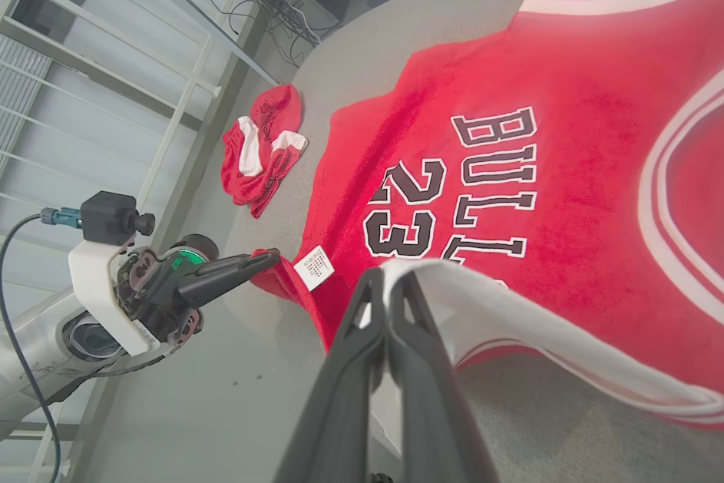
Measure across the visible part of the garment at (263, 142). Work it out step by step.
Actual size ≈ 17.9 cm
Edges: (229, 193), (297, 93)
Size in pixels = √((297 − 229)² + (193 − 93)²) = 121 px
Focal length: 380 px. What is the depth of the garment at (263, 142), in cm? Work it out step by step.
Depth = focal length × actual size / size in pixels = 380 × 17.9 / 121 = 56.2 cm
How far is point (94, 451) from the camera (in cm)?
165.4
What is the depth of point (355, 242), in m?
0.35
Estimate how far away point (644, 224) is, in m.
0.19
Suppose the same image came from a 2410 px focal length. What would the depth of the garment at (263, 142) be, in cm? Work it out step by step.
Depth = focal length × actual size / size in pixels = 2410 × 17.9 / 121 = 356.5 cm
